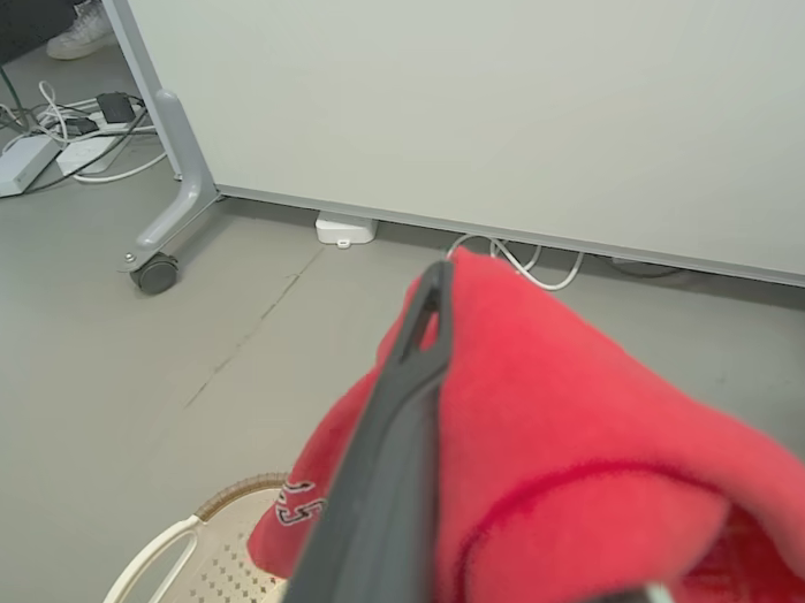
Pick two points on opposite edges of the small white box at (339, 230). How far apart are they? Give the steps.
Actual size ≈ 9.3 cm
Endpoints: (316, 227), (374, 236)
Size in pixels = √((374 - 316)² + (236 - 227)²) = 59 px
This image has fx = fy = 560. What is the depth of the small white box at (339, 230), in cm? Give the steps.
Distance from the camera = focal length × actual size / size in pixels = 560 × 9.3 / 59 = 88.3 cm
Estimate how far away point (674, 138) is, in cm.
62.8
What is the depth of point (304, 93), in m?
0.74
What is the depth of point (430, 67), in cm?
66.2
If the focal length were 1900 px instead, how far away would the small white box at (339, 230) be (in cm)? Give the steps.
Distance from the camera = focal length × actual size / size in pixels = 1900 × 9.3 / 59 = 299.5 cm
